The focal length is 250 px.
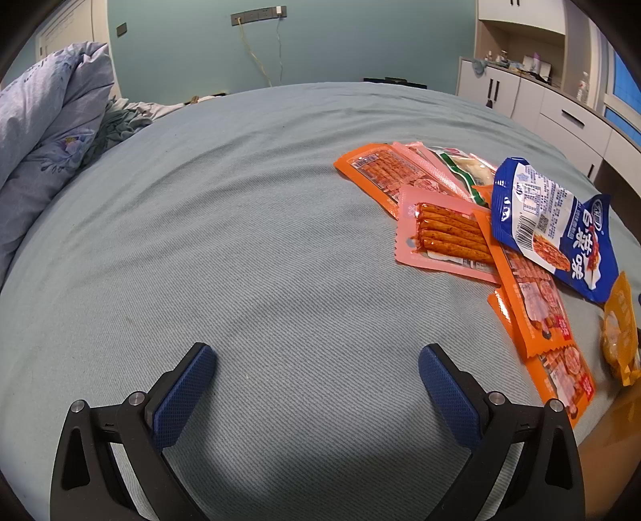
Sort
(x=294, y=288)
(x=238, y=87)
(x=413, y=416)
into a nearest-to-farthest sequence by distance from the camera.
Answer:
(x=413, y=416) → (x=294, y=288) → (x=238, y=87)

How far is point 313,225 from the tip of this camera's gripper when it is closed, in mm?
71

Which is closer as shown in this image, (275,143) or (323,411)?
(323,411)

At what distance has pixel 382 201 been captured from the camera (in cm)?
17.0

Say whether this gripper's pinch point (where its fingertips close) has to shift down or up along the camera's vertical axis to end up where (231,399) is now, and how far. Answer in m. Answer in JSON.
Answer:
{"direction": "down", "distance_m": 0.019}

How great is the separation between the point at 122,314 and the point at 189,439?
0.089 metres

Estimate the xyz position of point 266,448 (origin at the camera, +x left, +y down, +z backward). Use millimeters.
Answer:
(20, 68, -78)

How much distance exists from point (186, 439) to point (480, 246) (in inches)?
7.60

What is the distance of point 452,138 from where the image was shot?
0.908 feet

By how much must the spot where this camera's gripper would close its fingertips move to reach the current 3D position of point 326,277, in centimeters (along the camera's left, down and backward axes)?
(-0.5, -3.3, 0.0)

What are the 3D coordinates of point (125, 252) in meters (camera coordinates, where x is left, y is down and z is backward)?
(0.151, -0.017, -0.151)

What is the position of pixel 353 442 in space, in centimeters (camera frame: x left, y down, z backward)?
(-1.4, 6.5, -7.9)

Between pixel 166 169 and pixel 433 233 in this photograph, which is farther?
pixel 166 169

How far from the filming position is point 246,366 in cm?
10.1

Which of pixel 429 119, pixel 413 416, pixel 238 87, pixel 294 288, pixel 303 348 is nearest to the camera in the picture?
pixel 413 416

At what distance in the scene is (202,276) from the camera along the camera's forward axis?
13.3 cm

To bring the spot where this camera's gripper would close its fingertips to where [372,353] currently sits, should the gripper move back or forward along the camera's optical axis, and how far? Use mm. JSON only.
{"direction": "back", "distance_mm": 27}

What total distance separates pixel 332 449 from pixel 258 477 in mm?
31

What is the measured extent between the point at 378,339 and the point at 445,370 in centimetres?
3.6

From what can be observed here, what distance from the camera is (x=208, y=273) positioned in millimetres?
135

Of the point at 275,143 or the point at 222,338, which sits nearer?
the point at 222,338

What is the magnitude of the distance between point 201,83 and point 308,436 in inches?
70.91

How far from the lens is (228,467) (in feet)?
0.234

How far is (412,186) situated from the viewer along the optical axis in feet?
0.561

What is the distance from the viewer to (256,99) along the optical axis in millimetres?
454

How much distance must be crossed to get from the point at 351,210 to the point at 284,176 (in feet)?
0.241

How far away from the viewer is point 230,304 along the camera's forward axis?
12.1 cm
